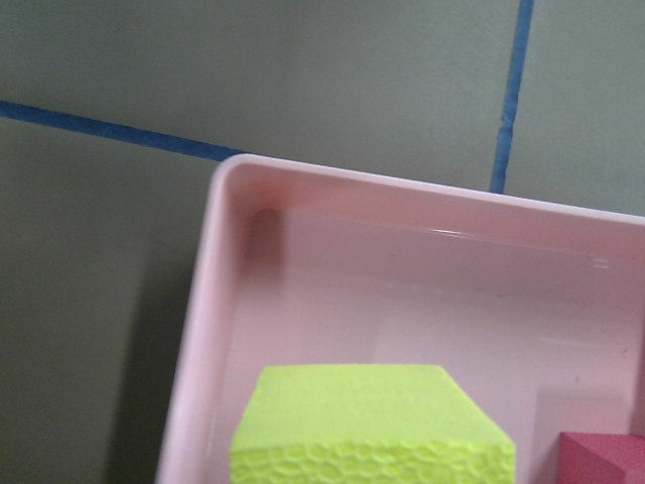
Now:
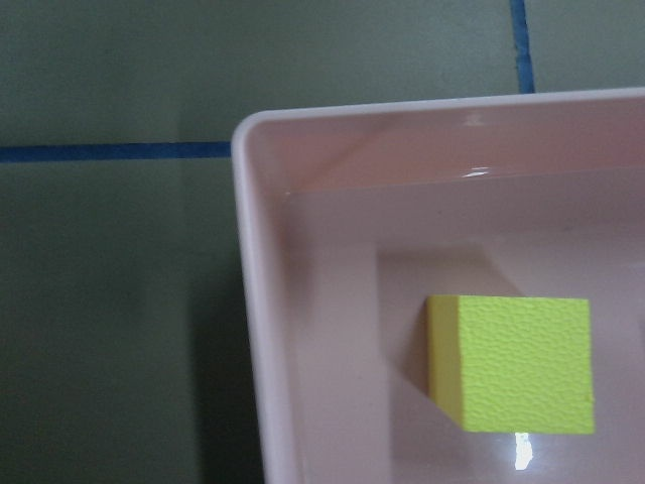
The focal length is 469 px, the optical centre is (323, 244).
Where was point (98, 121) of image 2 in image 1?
[93, 96]
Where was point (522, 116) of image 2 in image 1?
[478, 206]
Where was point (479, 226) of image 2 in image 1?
[428, 277]
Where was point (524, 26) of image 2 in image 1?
[515, 100]
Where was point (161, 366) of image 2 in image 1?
[108, 342]
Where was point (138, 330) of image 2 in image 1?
[92, 304]
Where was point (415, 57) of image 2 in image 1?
[408, 106]
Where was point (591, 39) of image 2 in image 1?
[571, 127]
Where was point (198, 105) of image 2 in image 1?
[194, 103]
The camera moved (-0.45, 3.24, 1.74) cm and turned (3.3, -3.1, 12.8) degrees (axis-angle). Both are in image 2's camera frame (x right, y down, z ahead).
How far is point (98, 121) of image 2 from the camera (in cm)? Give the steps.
In image 1: (93, 96)
Lens distortion: small
Corrected for the turn = (93, 96) rotated by (-3.3, 3.1, -12.8) degrees = (103, 178)
Disparity in y = 178 - 121 = 57 px
Pixels from centre = 178 - 244 = -66 px
Depth = (focal length * move down - pixels from centre * move ahead) / disparity = (469 * 3.24 - (-66) * 1.74) / 57 = (1519.56 - (-114.84)) / 57 = 1634.4 / 57 = 28.7 cm
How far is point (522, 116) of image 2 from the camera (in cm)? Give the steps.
In image 1: (478, 206)
Lens distortion: small
Corrected for the turn = (478, 206) rotated by (-3.3, 3.1, -12.8) degrees = (496, 196)
Disparity in y = 196 - 116 = 80 px
Pixels from centre = 196 - 244 = -48 px
Depth = (focal length * move down - pixels from centre * move ahead) / disparity = (469 * 3.24 - (-48) * 1.74) / 80 = (1519.56 - (-83.52)) / 80 = 1603.08 / 80 = 20.0 cm
